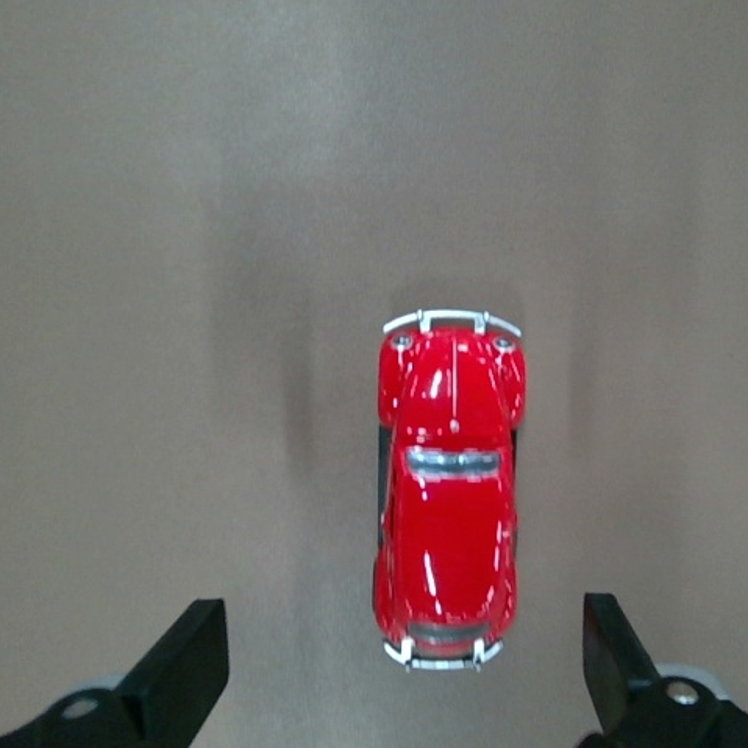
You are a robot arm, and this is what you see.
### What is the two-direction offset between the gripper axis and the toy @ <445, 505>?
right 1.0 cm, up 2.7 cm

### Along the approach axis, how far is the toy @ <445, 505> ahead of the jaws?
0.5 cm

